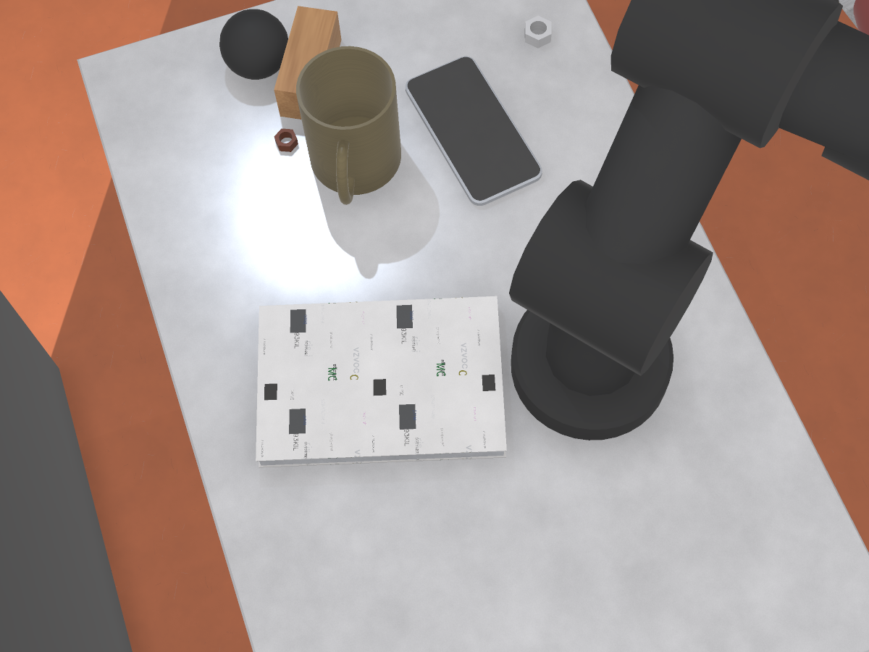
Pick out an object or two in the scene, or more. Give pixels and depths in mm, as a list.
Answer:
- book (379, 382): 1110 mm
- nut (284, 135): 1231 mm

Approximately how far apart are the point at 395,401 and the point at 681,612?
0.29 m

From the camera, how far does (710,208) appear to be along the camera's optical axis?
6.373ft

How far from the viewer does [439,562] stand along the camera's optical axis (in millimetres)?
1063

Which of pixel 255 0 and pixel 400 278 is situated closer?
pixel 400 278

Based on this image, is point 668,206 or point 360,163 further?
point 360,163

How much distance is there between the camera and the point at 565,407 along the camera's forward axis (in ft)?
3.54

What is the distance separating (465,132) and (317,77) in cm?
15.4

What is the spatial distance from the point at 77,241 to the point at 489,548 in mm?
1097

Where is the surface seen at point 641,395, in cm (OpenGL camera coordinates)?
(17.4, -5.9, -108.2)

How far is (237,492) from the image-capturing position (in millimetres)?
1091

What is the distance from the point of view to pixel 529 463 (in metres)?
1.10

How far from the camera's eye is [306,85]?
3.774 ft

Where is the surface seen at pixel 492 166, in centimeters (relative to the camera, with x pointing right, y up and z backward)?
(5.4, 15.0, -120.8)

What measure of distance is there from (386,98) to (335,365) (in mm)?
256

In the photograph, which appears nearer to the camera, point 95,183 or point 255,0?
point 95,183

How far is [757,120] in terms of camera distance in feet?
2.71

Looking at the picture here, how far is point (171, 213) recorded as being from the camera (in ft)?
3.95
